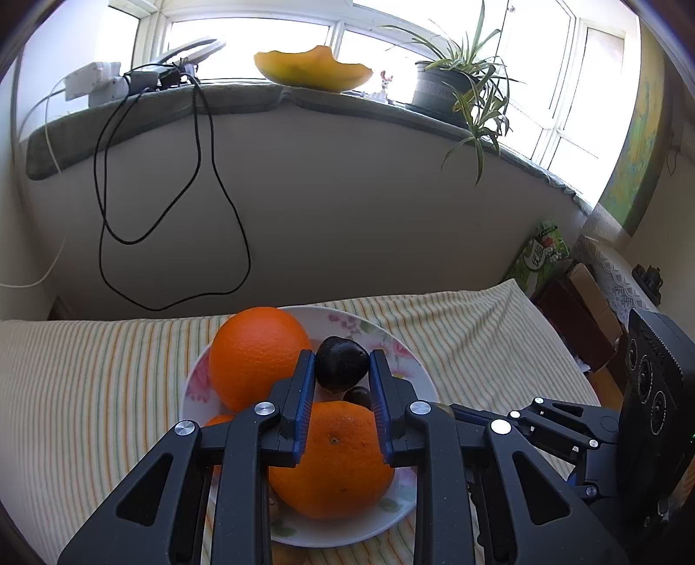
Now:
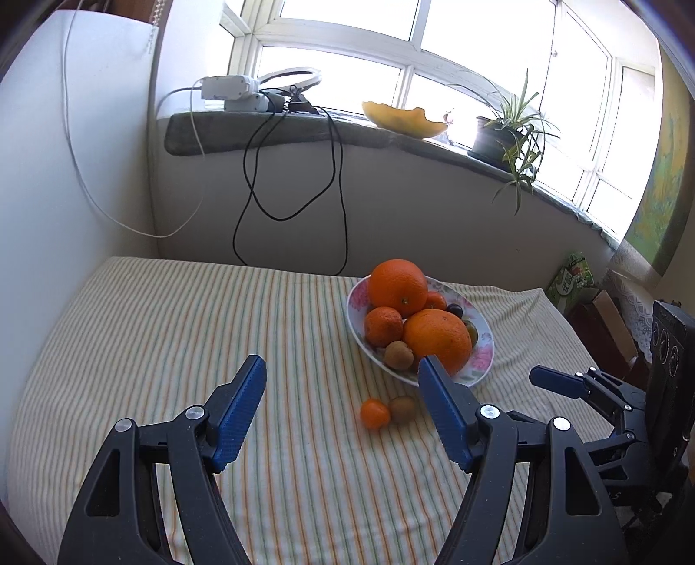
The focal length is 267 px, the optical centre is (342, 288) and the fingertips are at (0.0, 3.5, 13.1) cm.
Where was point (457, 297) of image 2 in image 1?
[382, 339]
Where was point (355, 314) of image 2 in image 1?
[202, 408]
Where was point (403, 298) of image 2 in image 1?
[256, 390]
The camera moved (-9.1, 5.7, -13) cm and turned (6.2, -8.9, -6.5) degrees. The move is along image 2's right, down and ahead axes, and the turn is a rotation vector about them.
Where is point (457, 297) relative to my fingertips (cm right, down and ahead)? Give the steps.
Same point in image 1: (382, 339)
Lens distortion: small
Without the rotation = (382, 339) rotated by (-6.2, 8.9, 6.5) degrees = (419, 379)
Disparity in y = 379 - 297 = 82 px
Pixels from centre = 379 - 288 = 91 px
Depth = (focal length · move down - pixels from centre · move ahead) / disparity = (267 · 5.7 - 91 · (-13)) / 82 = (1521.9 - (-1183)) / 82 = 2704.9 / 82 = 33.0 cm
Right of the camera ≈ 15.1 cm
Down from the camera ≈ 1.2 cm
From the fingertips = (right, down, depth) - fingertips = (15.1, 1.2, 33.0) - (0.0, 3.5, 13.1) = (15.1, -2.3, 19.9) cm
Would the fingertips close on that exact spot? no
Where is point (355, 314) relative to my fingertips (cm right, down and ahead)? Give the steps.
Same point in image 1: (202, 408)
Lens distortion: too large to triangulate
Estimated depth ≈ 27.1 cm
Right of the camera = (x - centre x) · depth / focal length = (355 - 342) · 27.1 / 267 = 1.3 cm
Down from the camera = (y - centre y) · depth / focal length = (314 - 288) · 27.1 / 267 = 2.6 cm
From the fingertips = (right, down, depth) - fingertips = (1.3, 2.6, 27.1) - (0.0, 3.5, 13.1) = (1.3, -0.9, 14.0) cm
Would the fingertips close on that exact spot? no
